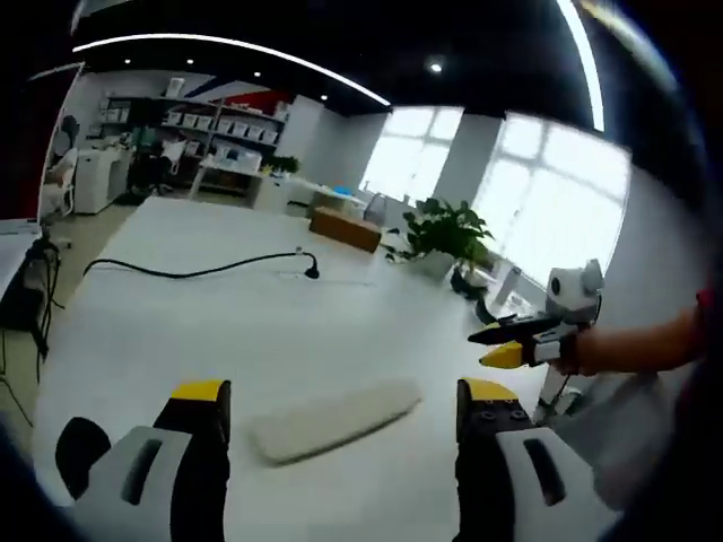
| the surface at <188, 154> vs the surface at <258, 129> nearer camera | surface at <188, 154> |
| 3D distance between the surface at <404, 193> and the surface at <480, 114> (metres) | 1.82 |
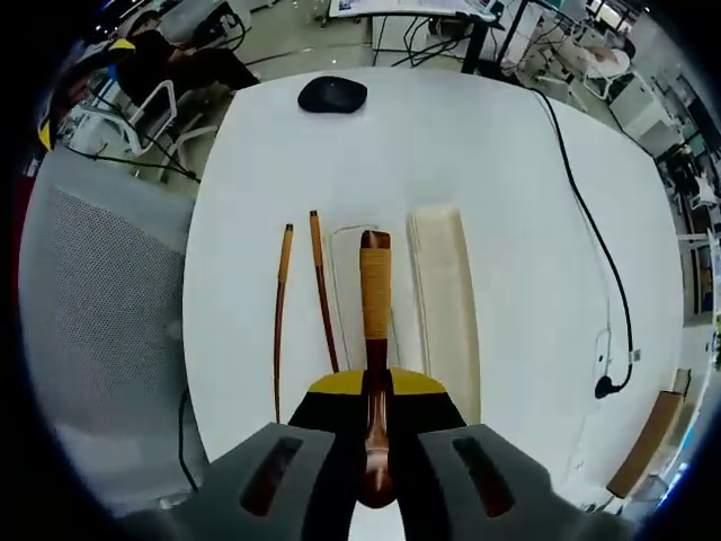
| the surface at <419, 96> vs the surface at <234, 374> nearer camera | surface at <234, 374> |
| 3D distance between the surface at <373, 198> and the surface at <399, 192> (metres) | 0.03 |
